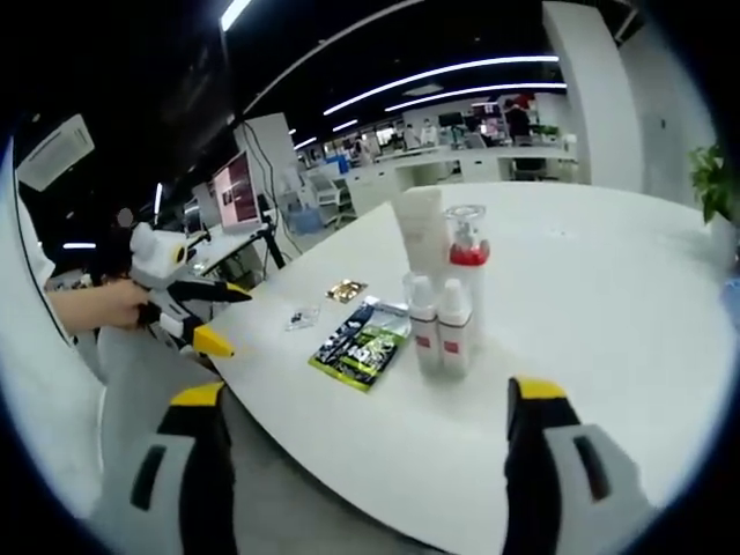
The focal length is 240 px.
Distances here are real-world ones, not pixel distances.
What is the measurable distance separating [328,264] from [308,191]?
3396 millimetres

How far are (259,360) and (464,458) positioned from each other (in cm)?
33.1

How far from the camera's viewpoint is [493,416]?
182 mm

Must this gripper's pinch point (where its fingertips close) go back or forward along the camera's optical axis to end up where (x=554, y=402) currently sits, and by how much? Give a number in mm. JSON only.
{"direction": "back", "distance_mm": 67}

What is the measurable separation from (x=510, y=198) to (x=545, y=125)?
4742 mm

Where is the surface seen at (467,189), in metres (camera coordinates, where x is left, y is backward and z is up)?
(-0.429, -0.936, 0.376)

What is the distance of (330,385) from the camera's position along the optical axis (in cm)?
28.0

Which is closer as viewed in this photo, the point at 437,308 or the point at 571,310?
the point at 437,308

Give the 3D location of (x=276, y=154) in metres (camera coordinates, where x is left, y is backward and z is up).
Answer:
(1.740, -3.993, 2.335)

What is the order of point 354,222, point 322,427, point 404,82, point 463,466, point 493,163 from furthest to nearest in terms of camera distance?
point 404,82 → point 493,163 → point 354,222 → point 322,427 → point 463,466

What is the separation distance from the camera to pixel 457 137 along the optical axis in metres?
3.732

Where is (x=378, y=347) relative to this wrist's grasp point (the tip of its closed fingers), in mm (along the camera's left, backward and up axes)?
(-3, -184, -39)

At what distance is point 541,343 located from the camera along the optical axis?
230 mm

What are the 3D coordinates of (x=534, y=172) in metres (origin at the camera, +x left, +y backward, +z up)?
(-2.142, -2.365, 1.330)

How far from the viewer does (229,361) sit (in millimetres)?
368

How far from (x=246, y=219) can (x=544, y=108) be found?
18.506ft

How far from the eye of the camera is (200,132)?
0.474 metres

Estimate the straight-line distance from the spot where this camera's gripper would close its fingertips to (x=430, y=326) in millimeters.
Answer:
103

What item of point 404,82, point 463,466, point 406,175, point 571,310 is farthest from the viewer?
point 404,82

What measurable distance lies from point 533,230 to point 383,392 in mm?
495

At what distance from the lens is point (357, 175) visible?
2.898 m

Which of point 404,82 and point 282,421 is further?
point 404,82

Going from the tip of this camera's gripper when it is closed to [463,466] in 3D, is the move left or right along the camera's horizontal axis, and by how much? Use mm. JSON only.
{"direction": "right", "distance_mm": 71}

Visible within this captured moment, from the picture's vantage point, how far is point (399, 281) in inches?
17.63

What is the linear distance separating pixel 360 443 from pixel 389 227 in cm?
63.3

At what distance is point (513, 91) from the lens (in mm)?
3205
